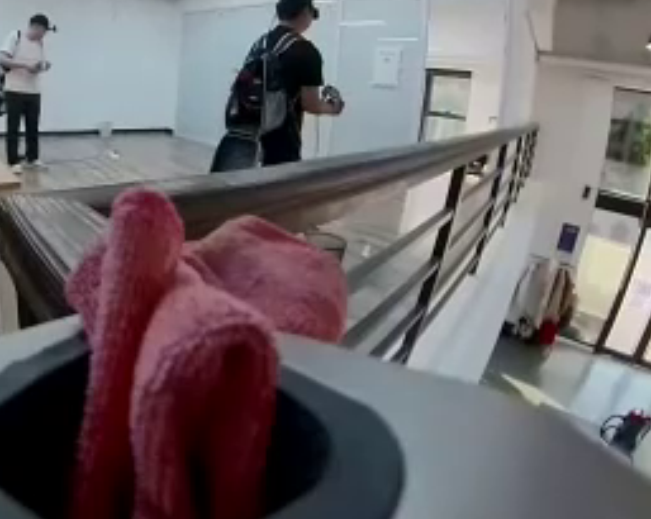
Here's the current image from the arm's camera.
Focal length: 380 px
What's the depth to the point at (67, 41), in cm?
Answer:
The depth is 375.4 centimetres.
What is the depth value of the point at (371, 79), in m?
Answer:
Roughly 4.430 metres.
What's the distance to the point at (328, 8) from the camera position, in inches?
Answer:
Its depth is about 170.4 inches.
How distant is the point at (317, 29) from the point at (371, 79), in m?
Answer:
It comes to 0.993 metres.
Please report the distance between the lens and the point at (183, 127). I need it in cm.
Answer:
About 576.7 centimetres from the camera.
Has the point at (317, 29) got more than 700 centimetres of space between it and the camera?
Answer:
no
